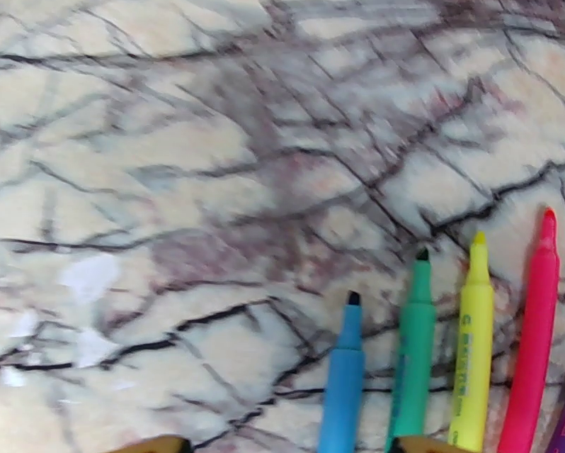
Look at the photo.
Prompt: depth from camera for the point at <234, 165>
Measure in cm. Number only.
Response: 24.0

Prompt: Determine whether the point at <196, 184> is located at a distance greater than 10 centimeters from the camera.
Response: yes

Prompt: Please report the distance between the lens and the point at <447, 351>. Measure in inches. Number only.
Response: 7.7

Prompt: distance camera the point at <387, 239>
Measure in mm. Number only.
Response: 218

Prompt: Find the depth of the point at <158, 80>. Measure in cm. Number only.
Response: 26.6

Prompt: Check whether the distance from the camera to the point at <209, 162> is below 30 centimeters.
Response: yes

